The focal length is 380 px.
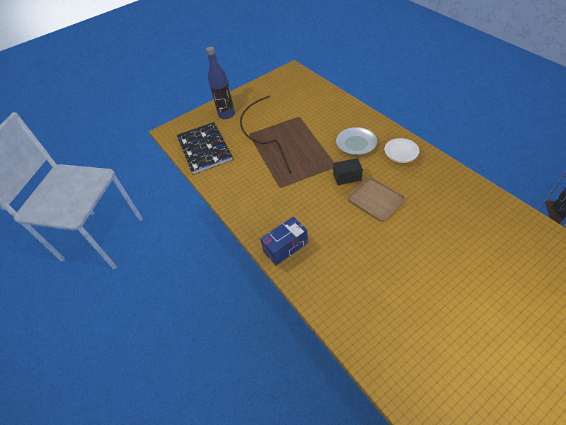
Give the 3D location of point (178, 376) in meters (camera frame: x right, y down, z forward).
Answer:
(-0.528, 0.829, 1.901)

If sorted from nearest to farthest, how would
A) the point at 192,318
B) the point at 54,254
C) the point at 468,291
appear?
the point at 468,291 < the point at 192,318 < the point at 54,254

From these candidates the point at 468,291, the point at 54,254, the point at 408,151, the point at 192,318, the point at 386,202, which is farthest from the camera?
the point at 54,254

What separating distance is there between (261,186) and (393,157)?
1.640 feet

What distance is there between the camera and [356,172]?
1.305 meters

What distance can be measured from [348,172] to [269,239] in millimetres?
385

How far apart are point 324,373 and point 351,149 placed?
1109mm

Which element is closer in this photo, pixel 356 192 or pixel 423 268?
pixel 423 268

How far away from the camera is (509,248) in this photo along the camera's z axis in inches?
44.13

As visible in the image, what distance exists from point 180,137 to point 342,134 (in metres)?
0.663

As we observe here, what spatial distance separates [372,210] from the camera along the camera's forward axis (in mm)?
1254

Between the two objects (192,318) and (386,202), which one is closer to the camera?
(386,202)

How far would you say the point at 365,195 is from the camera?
1295 millimetres

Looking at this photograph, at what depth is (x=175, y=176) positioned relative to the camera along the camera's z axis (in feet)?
9.178

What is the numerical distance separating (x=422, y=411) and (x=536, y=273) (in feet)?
1.723

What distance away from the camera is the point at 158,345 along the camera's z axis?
2.011 metres

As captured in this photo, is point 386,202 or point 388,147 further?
point 388,147

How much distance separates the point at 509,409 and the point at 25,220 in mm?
2282

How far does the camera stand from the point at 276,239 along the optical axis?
1.129 m

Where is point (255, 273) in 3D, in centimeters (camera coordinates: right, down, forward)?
(-16.1, 36.3, 222.5)

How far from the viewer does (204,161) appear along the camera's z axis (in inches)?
57.42

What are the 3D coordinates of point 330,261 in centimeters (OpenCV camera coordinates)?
(14.6, 15.1, 115.1)

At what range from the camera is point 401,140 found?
1416 mm
